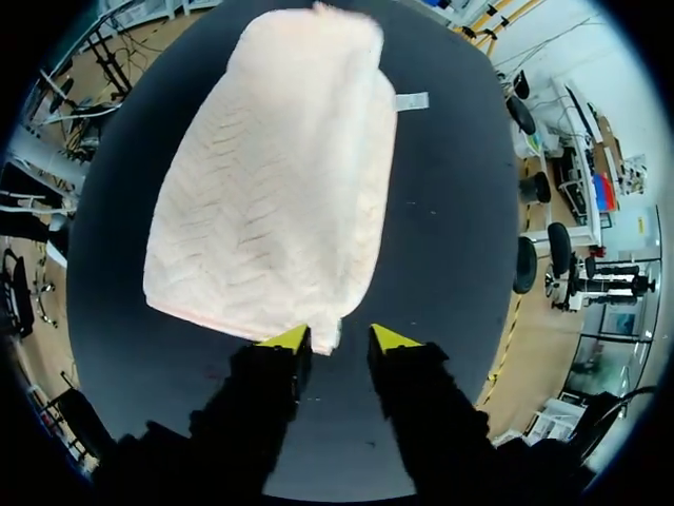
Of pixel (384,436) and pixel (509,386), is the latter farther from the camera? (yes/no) Yes
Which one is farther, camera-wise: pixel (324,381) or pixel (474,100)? Pixel (474,100)
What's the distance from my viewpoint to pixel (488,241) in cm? Roughly 27.1 cm
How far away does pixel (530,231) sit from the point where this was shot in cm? Roughly 132.4 cm
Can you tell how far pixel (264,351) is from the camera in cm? Roughly 8.4 cm
